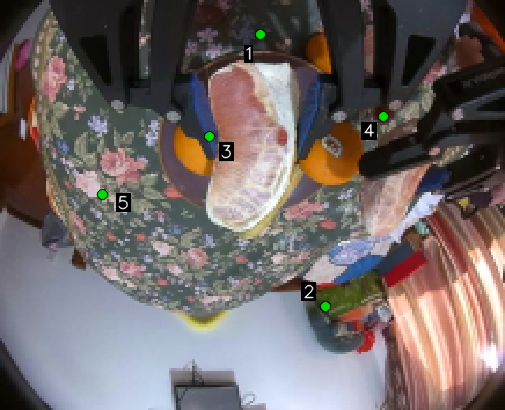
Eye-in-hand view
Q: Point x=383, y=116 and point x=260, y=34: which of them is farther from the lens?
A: point x=383, y=116
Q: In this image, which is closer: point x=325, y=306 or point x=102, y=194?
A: point x=102, y=194
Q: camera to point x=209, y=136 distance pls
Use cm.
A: 9.4 cm
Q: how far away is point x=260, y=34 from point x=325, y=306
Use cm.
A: 174.1 cm
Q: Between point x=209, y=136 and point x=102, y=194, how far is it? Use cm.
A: 22.7 cm
